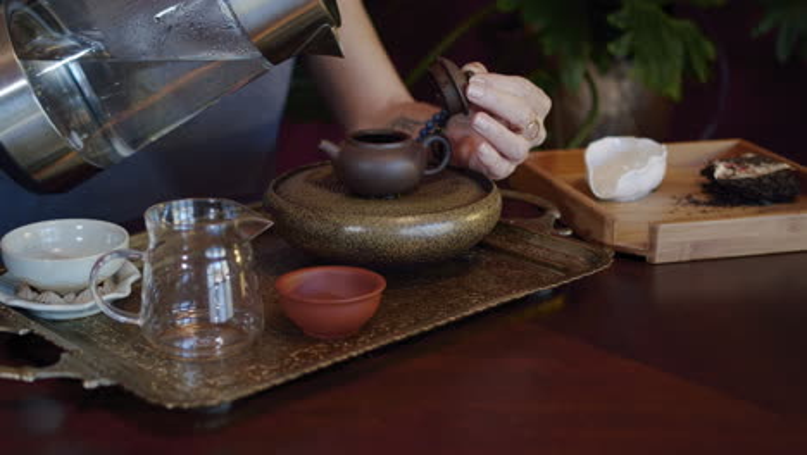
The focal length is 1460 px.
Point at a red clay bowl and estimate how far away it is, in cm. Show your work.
Position in the image: (330, 299)
Endpoints: (280, 300), (380, 297)
Size in pixels = sqrt((380 - 280)^2 + (300 - 297)^2) = 100 px
Real size ≈ 7.1 cm
Distance = focal length * real size / size in pixels = 1460 * 7.1 / 100 = 103.7 cm
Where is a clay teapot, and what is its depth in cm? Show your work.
Position in the image: (385, 161)
Endpoints: (333, 162), (450, 157)
Size in pixels = sqrt((450 - 333)^2 + (162 - 157)^2) = 117 px
Real size ≈ 9.2 cm
Distance = focal length * real size / size in pixels = 1460 * 9.2 / 117 = 114.8 cm
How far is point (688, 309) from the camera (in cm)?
112.4
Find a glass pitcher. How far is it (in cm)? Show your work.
Position in the image: (195, 278)
Endpoints: (185, 357), (207, 199)
Size in pixels = sqrt((207 - 185)^2 + (357 - 199)^2) = 160 px
Real size ≈ 11.3 cm
Distance = focal length * real size / size in pixels = 1460 * 11.3 / 160 = 103.1 cm
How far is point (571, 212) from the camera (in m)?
1.302
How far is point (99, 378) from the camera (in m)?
0.957
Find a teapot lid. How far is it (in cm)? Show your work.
Position in the image: (450, 85)
Endpoints: (438, 57), (461, 112)
Size in pixels = sqrt((461 - 438)^2 + (112 - 57)^2) = 60 px
Real size ≈ 5.0 cm
Distance = focal length * real size / size in pixels = 1460 * 5.0 / 60 = 121.7 cm
